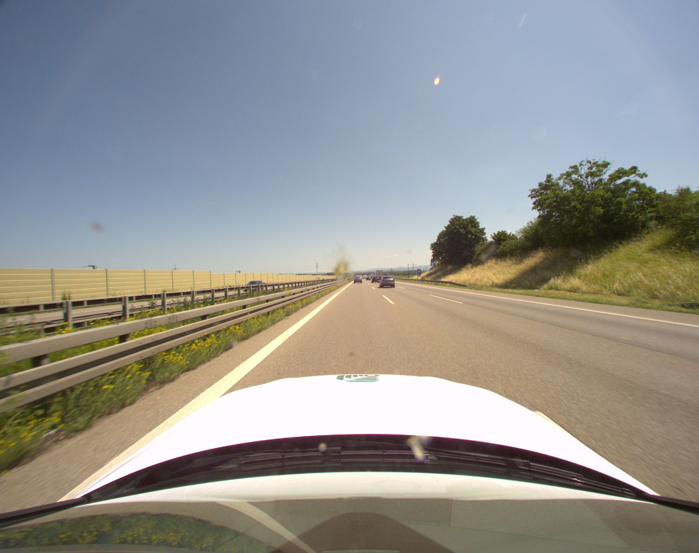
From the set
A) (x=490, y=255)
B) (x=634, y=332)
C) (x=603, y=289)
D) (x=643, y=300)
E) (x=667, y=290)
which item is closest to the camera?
(x=634, y=332)

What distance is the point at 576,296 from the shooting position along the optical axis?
15485mm

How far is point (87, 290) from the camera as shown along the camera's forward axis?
26.8 m

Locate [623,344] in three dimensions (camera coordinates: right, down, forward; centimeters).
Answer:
(561, 143, 546)

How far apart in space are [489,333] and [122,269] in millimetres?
39208

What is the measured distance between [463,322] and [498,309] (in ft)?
13.3

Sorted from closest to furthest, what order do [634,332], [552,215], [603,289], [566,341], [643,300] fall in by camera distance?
[566,341], [634,332], [643,300], [603,289], [552,215]

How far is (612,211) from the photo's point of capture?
73.0ft

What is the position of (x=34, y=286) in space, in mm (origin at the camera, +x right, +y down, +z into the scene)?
(-27452, 1011, 22463)

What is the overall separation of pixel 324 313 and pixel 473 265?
4601 centimetres

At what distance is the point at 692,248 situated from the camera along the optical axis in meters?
16.4

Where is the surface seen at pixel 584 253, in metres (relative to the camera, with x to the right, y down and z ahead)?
(21.54, -1.98, 24.52)

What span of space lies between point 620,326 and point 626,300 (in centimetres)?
808

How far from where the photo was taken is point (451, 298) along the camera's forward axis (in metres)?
16.8

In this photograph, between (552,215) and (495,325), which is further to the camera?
(552,215)

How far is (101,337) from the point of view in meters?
3.39

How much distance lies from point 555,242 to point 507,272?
6.94 m

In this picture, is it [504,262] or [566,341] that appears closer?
[566,341]

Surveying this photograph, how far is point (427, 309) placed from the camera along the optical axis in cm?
1161

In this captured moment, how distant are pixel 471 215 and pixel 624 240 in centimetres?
3250

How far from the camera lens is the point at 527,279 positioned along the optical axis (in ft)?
85.6

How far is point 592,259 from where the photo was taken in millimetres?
22656

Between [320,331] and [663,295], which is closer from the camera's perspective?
[320,331]
